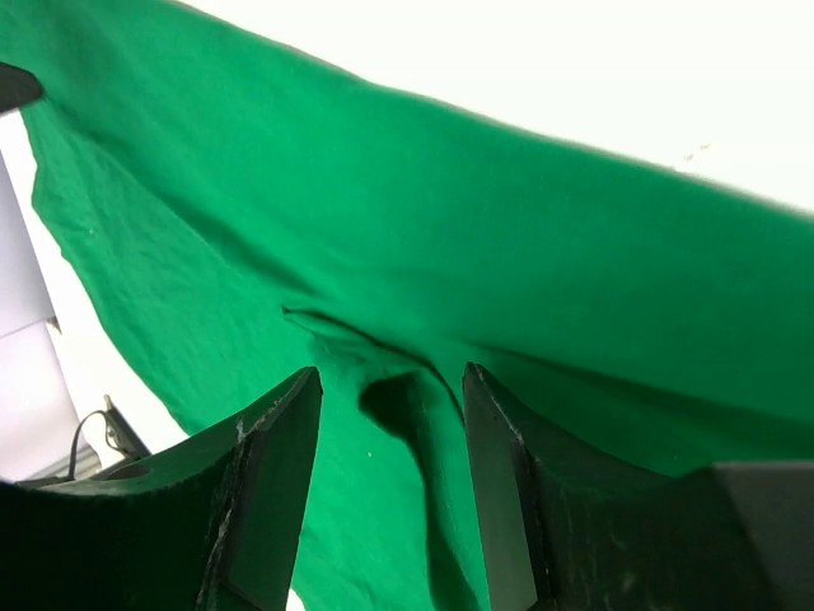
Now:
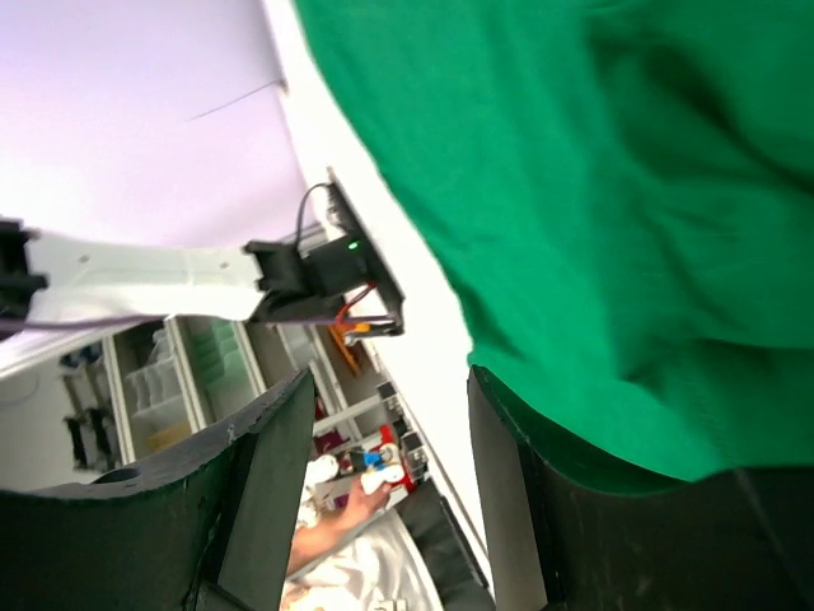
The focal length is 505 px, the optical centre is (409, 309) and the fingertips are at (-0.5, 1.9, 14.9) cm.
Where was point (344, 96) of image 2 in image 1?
[134, 356]
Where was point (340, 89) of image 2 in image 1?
[130, 351]
